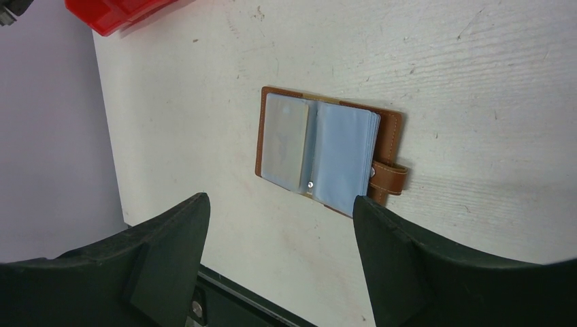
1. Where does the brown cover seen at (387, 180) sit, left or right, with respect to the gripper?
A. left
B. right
B.
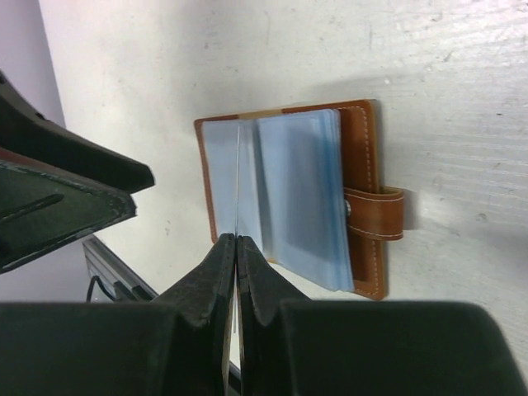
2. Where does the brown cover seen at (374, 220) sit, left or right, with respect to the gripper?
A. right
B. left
A.
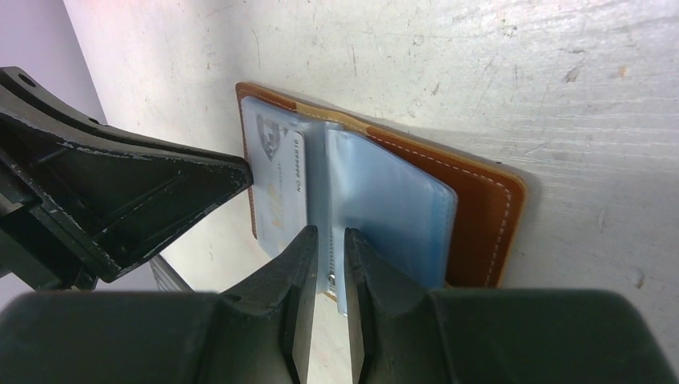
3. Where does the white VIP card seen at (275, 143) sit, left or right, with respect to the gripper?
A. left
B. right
A.
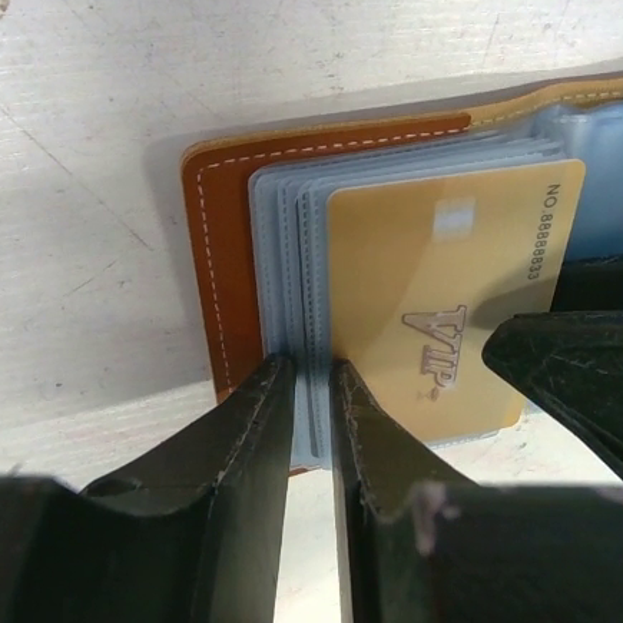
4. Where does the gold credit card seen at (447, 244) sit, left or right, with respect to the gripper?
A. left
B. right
B.
